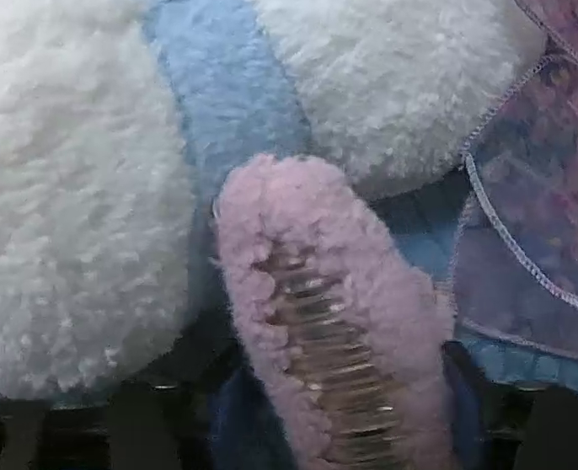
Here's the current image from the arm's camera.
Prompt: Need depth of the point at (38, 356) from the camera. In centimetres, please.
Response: Measured from the camera, the point at (38, 356) is 10cm away.

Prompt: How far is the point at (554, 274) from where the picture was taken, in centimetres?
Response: The z-distance from the camera to the point at (554, 274) is 15cm.

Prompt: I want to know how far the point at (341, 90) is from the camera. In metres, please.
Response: The point at (341, 90) is at a depth of 0.14m.

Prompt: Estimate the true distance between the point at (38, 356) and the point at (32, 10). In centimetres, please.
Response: Taking depth into account, the point at (38, 356) and the point at (32, 10) are 6cm apart.

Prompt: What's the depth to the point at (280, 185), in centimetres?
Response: From the lens, the point at (280, 185) is about 12cm away.

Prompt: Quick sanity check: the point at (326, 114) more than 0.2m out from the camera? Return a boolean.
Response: false

